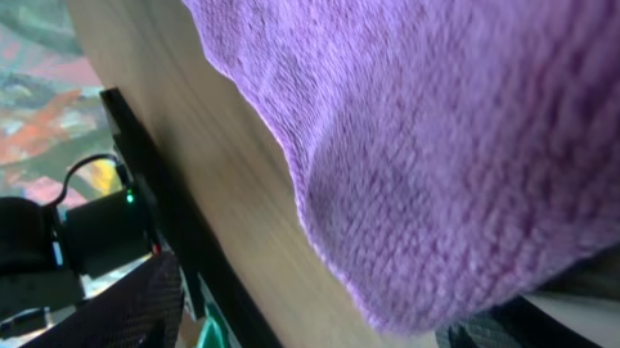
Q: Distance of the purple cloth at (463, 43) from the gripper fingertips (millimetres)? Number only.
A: 62
